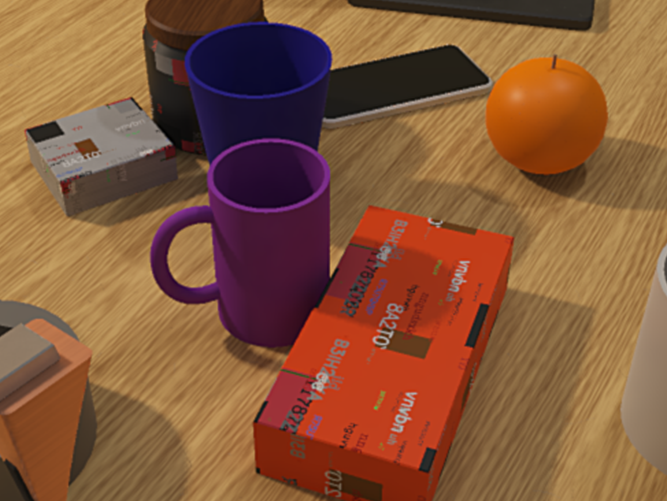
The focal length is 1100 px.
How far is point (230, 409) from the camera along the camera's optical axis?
23.47 inches

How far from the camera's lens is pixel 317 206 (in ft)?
1.908

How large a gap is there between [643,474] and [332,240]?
241 millimetres

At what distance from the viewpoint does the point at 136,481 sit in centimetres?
55.9

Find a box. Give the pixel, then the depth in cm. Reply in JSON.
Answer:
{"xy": [100, 155], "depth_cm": 72.6}

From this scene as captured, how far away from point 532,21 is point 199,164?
1.059 feet

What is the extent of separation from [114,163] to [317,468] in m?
0.277

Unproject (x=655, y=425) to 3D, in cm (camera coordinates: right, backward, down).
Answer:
(16.0, -55.7, 8.7)

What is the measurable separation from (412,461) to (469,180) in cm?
28.3

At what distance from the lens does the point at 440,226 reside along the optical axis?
0.652 meters

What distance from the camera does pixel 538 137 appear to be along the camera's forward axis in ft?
2.345

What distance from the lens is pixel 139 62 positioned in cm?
87.2

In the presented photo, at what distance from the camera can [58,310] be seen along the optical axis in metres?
0.654

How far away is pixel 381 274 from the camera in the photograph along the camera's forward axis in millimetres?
619

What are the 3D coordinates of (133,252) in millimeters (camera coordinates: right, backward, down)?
(-127, -695, 1)
